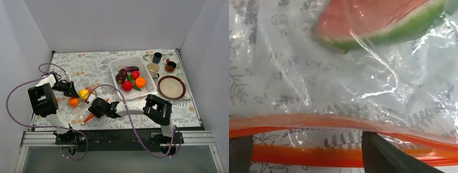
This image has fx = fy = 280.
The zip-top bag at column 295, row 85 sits 0.03 m from the gripper's fingertips.
